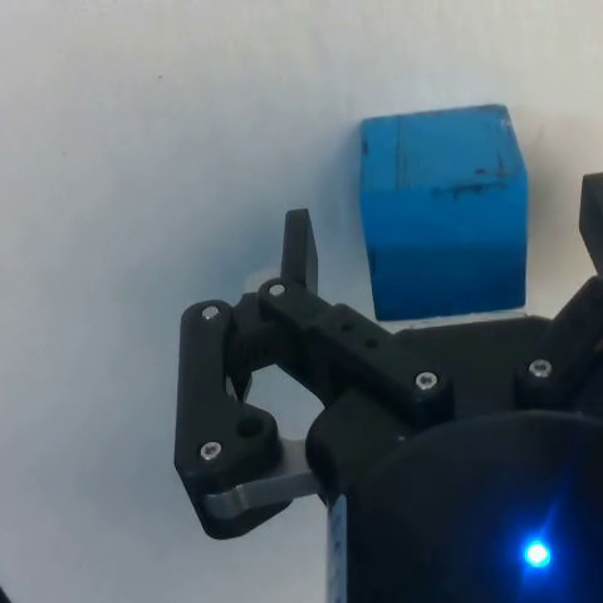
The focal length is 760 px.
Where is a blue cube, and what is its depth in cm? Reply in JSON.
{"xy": [442, 179], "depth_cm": 22.4}
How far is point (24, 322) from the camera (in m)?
0.321
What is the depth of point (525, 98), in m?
0.256
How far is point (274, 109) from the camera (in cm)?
26.0
